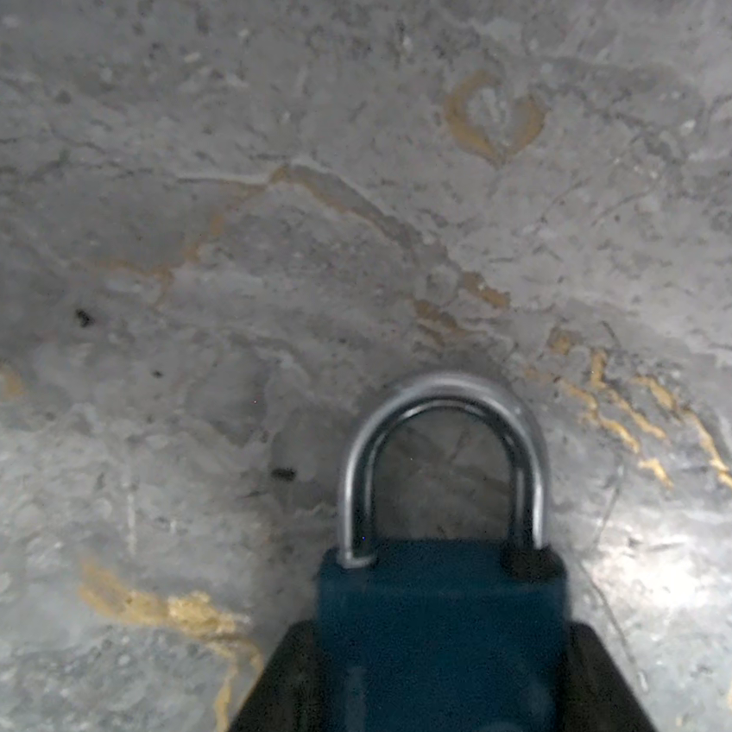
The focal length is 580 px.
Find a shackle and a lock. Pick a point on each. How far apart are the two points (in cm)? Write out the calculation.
Shackle: at (438, 391), depth ~ 8.7 cm
Lock: at (438, 617), depth ~ 8.3 cm
Offset across the image ~ 3.0 cm
Depth offset = 8.7 - 8.3 = 0.4 cm
Total distance = sqrt(offset across the image**2 + depth offset**2) = sqrt(3.0**2 + 0.4**2) = 3.0 cm
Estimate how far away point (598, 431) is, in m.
0.094
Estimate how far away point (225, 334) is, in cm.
9.0
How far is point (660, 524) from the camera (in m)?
0.096
